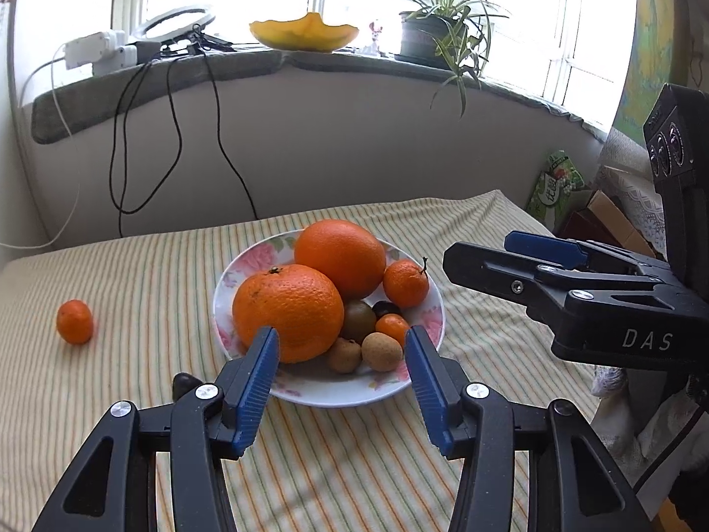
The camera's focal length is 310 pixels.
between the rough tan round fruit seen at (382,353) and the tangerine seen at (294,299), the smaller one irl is the rough tan round fruit.
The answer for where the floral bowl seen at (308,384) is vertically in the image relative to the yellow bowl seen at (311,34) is down.
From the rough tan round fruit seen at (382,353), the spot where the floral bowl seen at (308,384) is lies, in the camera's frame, 4.7 cm to the left, 2.0 cm down and 0.3 cm back.
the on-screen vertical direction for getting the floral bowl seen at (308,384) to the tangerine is up
